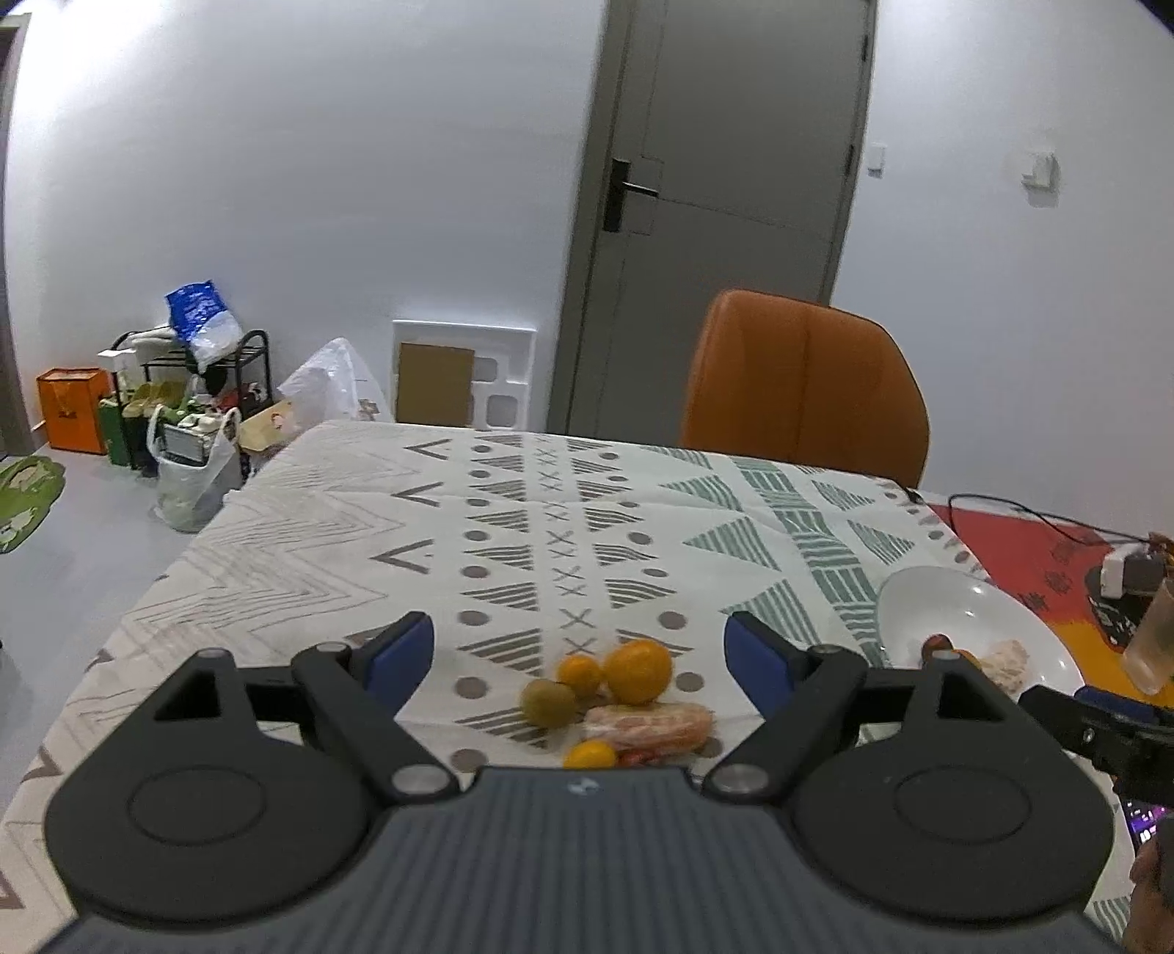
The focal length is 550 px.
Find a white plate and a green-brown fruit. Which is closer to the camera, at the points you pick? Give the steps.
White plate: at (947, 599), depth ≈ 36.0 cm
Green-brown fruit: at (548, 704), depth ≈ 25.7 cm
Comparison: 25.7 < 36.0
Closer to the camera: green-brown fruit
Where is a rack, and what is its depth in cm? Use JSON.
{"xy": [264, 348], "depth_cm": 154.7}
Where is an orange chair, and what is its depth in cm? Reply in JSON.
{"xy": [804, 384], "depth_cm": 82.3}
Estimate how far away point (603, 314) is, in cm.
163.9
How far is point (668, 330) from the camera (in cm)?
167.3
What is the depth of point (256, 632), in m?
0.27
